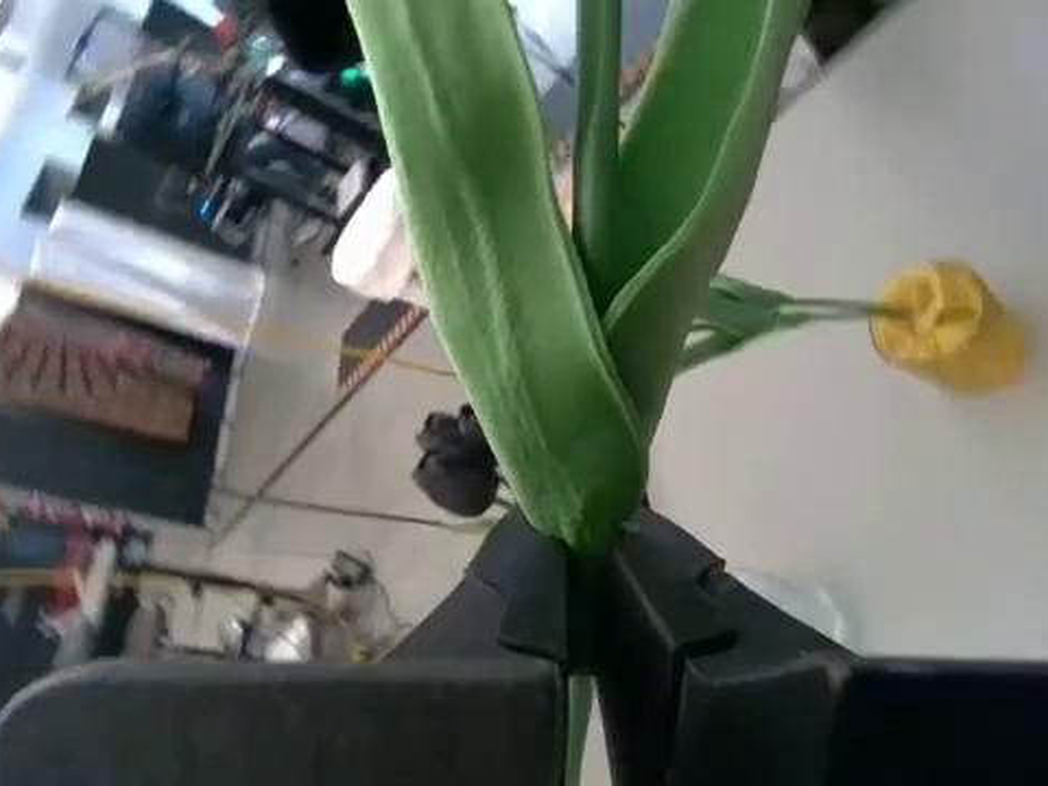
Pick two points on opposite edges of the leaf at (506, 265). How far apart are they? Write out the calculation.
True size ≈ 1.8 cm
Opposite edges: (428, 289), (572, 245)
Apparent size = √((572 - 428)² + (289 - 245)²) = 151 px
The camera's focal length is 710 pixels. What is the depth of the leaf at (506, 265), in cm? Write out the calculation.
Depth = focal length × true size / apparent size = 710 × 1.8 / 151 = 8.5 cm
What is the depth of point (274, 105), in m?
3.427
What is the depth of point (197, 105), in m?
3.935
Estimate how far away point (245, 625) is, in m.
3.712
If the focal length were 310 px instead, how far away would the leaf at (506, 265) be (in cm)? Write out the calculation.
Depth = focal length × true size / apparent size = 310 × 1.8 / 151 = 3.7 cm
